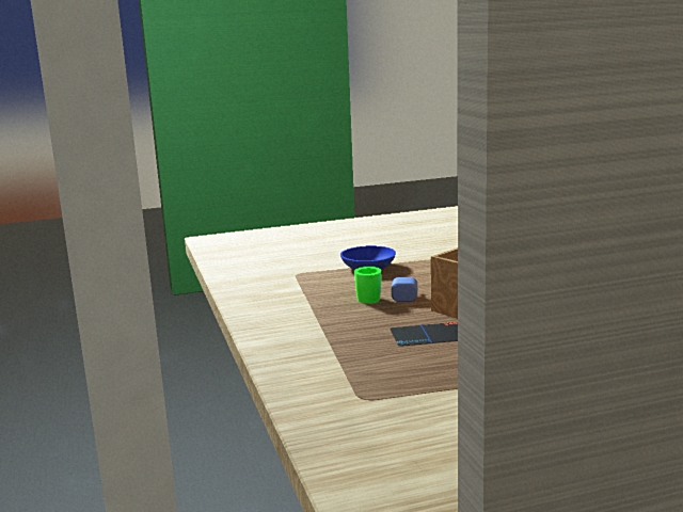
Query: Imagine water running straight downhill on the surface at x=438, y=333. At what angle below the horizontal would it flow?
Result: 0°
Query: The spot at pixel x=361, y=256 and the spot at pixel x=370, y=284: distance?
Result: 18 cm
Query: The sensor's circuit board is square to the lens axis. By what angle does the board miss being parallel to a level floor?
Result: 73°
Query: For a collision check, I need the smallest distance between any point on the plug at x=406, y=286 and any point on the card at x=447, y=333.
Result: 8 cm
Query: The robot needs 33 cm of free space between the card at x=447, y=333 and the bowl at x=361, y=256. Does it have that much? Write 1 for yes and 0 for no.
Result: 0
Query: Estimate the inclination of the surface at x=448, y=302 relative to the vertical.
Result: 0°
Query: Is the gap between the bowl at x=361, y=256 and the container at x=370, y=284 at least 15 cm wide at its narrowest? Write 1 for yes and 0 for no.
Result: 0
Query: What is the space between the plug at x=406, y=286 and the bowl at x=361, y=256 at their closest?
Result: 7 cm
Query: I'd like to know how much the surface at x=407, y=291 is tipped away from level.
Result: 90°
